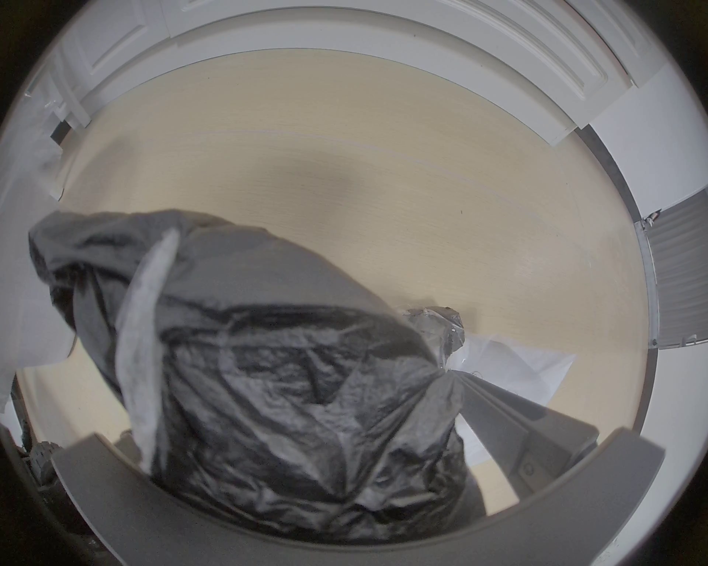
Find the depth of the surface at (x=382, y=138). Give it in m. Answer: 0.146 m
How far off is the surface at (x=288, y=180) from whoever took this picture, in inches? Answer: 4.9 in
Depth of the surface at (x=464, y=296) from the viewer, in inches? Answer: 5.1 in
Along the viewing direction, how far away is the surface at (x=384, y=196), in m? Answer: 0.133 m
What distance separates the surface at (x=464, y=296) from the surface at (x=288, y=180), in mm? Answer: 155 mm
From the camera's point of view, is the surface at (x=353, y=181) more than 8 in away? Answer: Nope
